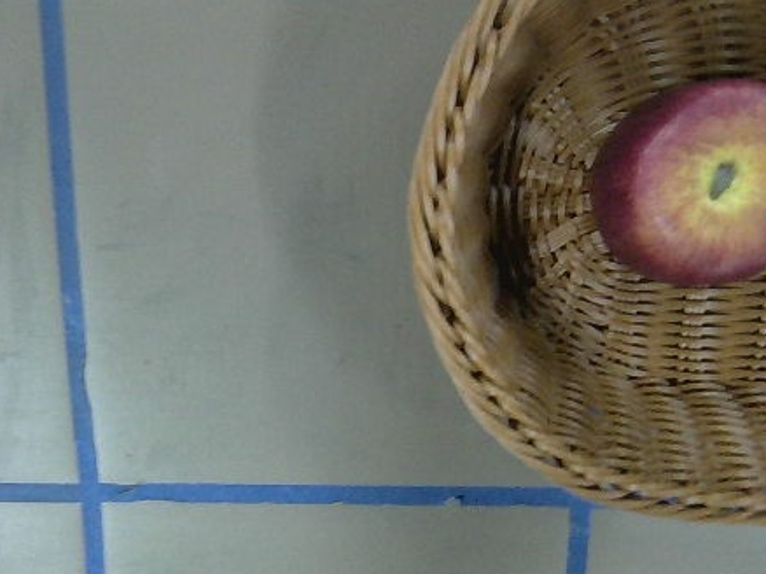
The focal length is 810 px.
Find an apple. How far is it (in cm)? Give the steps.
Position in the image: (709, 177)
Opposite edges: (690, 85), (729, 281)
Size in pixels = √((729 − 690)² + (281 − 85)²) = 200 px
Actual size ≈ 6.8 cm
Distance from the camera = focal length × actual size ÷ size in pixels = 810 × 6.8 ÷ 200 = 27.5 cm
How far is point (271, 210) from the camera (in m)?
0.36
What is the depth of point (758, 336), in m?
0.35
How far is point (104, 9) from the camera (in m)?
0.35
